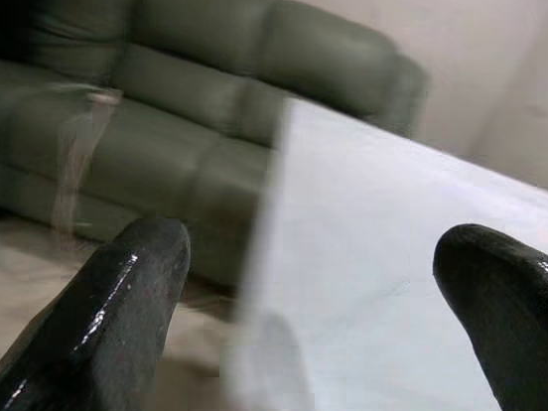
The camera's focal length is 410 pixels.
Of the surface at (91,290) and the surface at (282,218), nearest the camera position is the surface at (91,290).
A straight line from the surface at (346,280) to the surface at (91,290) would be 8.9in long.
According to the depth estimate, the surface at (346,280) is 10.8in from the camera.
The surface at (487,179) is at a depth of 30.0in.
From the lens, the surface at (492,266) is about 3.1in away.
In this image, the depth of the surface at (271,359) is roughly 7.5in.
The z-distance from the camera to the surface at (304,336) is 8.3in.
